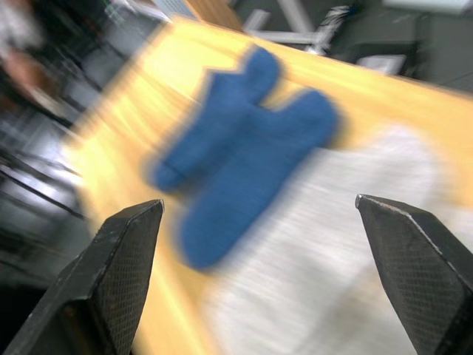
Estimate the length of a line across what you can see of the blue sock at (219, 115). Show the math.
Actual span ≈ 17.8 cm
Opposite edges: (169, 190), (264, 49)
Apparent span = √((264 - 169)² + (190 - 49)²) = 170 px
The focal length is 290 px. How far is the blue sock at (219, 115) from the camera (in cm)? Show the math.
Depth = focal length · actual span / apparent span = 290 · 17.8 / 170 = 30.4 cm
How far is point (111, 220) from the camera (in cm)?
7.7
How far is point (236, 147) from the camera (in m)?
0.27
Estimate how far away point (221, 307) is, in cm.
21.2
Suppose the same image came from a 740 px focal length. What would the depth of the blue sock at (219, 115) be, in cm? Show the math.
Depth = focal length · actual span / apparent span = 740 · 17.8 / 170 = 77.5 cm
